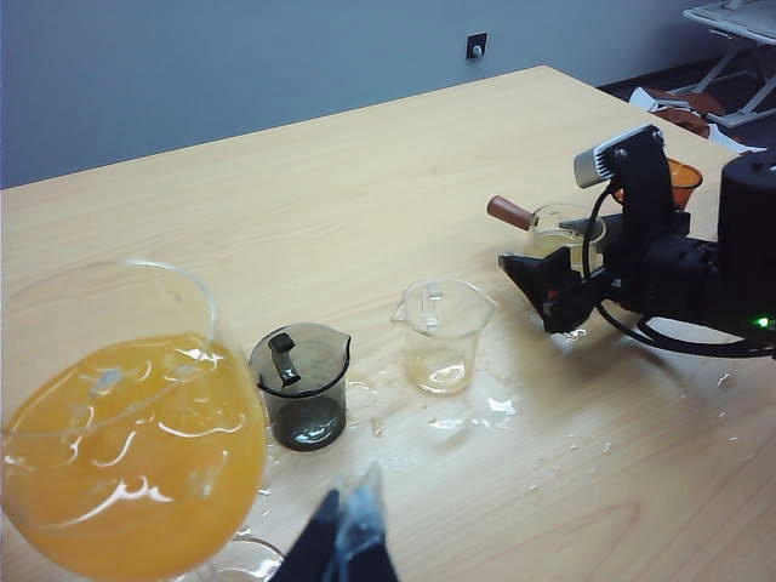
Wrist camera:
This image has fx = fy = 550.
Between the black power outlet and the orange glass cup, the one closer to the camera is the orange glass cup.
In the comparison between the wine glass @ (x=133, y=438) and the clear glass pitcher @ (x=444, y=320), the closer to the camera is the wine glass.
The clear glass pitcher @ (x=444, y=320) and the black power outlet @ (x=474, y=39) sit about 2021 mm from each other.
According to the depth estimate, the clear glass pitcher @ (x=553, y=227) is 450 mm from the camera.
